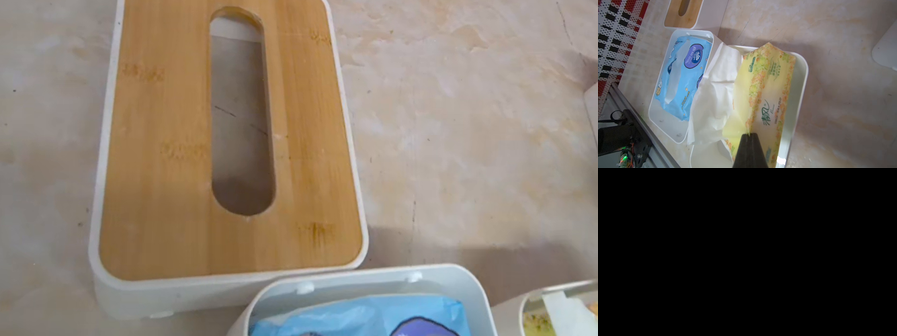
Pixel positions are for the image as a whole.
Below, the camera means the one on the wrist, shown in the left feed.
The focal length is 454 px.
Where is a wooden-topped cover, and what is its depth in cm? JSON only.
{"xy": [164, 117], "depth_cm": 21.3}
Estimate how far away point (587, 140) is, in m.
0.446
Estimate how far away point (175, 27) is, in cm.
24.0
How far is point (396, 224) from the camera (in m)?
0.305
